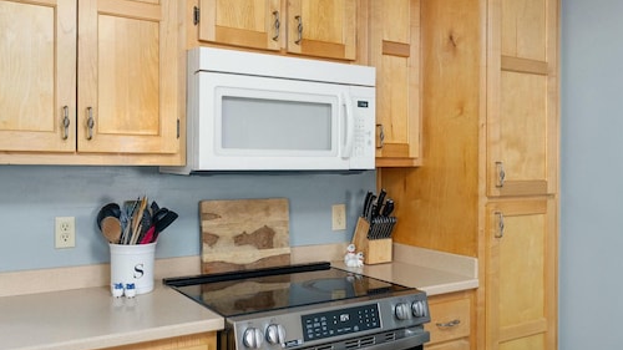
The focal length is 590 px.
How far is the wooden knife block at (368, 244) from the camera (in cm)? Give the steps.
Edges: (366, 218), (366, 264)
Physical span ≈ 20.4 cm
Apparent span = 264 - 218 = 46 px
Distance = focal length * physical span / apparent span = 590 * 20.4 / 46 = 261.7 cm
